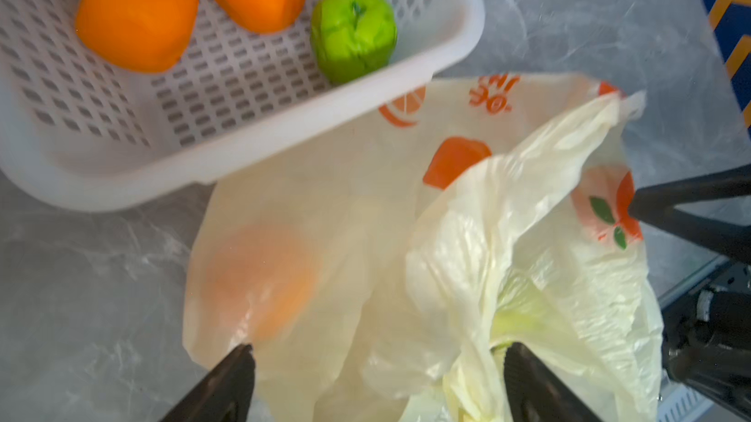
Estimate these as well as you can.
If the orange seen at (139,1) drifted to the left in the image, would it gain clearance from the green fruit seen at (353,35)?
yes
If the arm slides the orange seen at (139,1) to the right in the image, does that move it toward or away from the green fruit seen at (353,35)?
toward
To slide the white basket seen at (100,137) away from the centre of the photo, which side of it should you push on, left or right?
right
